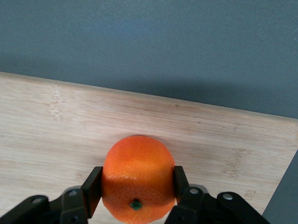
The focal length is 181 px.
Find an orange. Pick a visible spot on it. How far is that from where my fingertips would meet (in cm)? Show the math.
Where the fingertips would meet: pixel (139, 182), depth ≈ 16.4 cm
Orange: pixel (137, 177), depth ≈ 13.1 cm
Forward = object depth - fingertip depth = 13.1 - 16.4 = -3.3 cm
Right of the fingertips ≈ 0.1 cm
Down from the fingertips ≈ -1.6 cm
Total distance = √(forward² + right² + down²) = √((-3.3)² + 0.1² + (-1.6)²) = 3.7 cm
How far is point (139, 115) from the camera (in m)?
0.168
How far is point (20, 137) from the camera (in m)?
0.180
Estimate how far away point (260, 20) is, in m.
0.149
